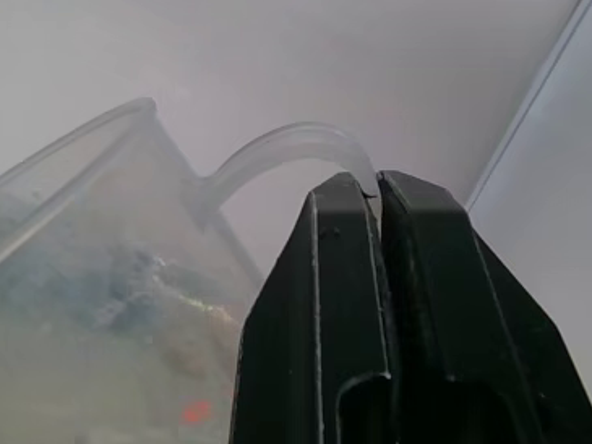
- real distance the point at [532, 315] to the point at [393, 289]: 16 mm
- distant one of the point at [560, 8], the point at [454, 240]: the point at [560, 8]
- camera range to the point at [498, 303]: 69 mm
